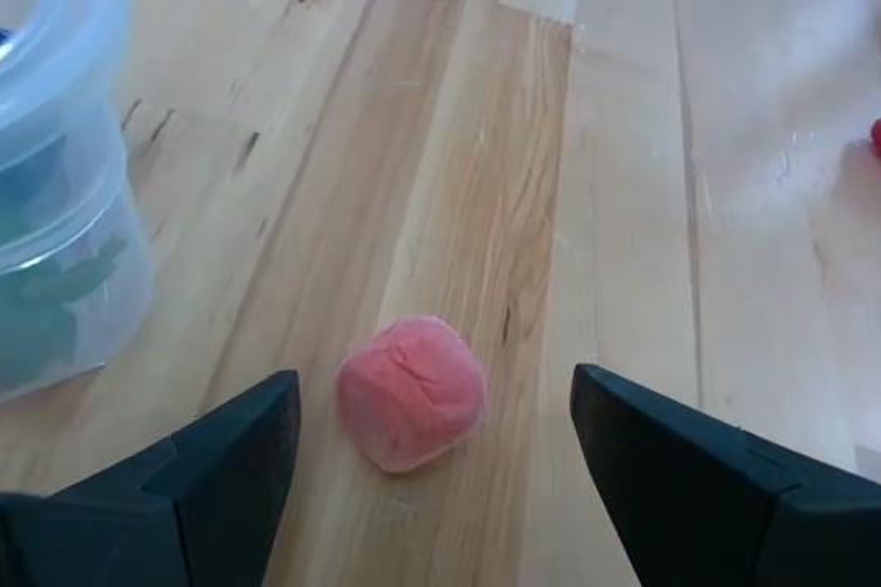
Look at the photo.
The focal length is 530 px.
### Compared to the tupperware, does the matte pink round toy fruit seen at 410,380 lie to the left or the right in this wrist-camera image?
right

### Is the matte pink round toy fruit seen at 410,380 too wide for the robot's fingers, which open to 0.05 metres?
no

### Seen from the camera, does the matte pink round toy fruit seen at 410,380 appear closer or farther than the tupperware?
farther

### With the matte pink round toy fruit seen at 410,380 as the reference, is the tupperware down or up on screen?
up

